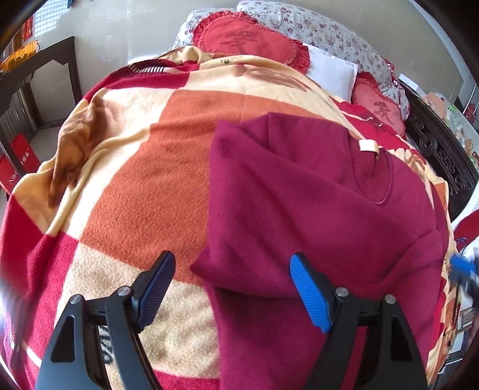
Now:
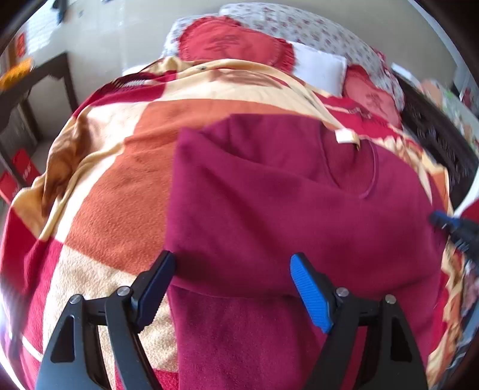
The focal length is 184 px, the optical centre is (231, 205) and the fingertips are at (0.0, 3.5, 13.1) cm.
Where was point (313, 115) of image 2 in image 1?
[336, 120]
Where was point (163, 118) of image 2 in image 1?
[194, 108]
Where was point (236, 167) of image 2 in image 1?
[277, 166]
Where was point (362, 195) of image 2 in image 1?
[380, 202]
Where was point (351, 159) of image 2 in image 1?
[372, 167]
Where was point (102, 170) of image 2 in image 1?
[125, 157]
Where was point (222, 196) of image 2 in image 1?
[264, 195]
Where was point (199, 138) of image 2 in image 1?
[239, 132]
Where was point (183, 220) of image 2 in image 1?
[229, 218]
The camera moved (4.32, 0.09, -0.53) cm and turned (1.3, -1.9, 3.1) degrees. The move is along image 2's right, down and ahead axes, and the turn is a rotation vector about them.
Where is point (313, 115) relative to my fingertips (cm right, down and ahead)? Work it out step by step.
In image 1: (336, 120)
Lens distortion: too large to triangulate
Depth ≈ 24.0 cm
Right of the camera ≈ 12.7 cm
Down from the camera ≈ -13.9 cm
Offset = (right, down, depth) - fingertips = (12.7, -13.9, 24.0) - (0.0, 3.5, 13.1) = (12.7, -17.4, 10.9) cm
Between the fingers? no
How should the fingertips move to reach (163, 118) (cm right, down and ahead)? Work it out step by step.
In image 1: (194, 108)
Lens distortion: too large to triangulate
Depth ≈ 20.9 cm
Right of the camera ≈ -8.8 cm
Down from the camera ≈ -11.2 cm
Offset = (right, down, depth) - fingertips = (-8.8, -11.2, 20.9) - (0.0, 3.5, 13.1) = (-8.8, -14.7, 7.8) cm
Between the fingers? no
